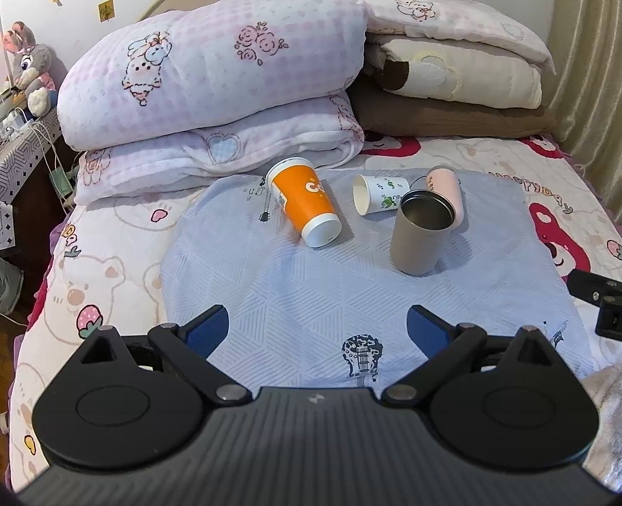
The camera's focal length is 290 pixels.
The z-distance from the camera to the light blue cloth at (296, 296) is 15 in.
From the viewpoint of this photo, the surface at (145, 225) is 20 in away.
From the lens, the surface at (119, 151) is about 19 in away.
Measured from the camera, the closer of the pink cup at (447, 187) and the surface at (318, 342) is the surface at (318, 342).
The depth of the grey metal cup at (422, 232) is 13 in.
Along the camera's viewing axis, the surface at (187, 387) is 2 in out.
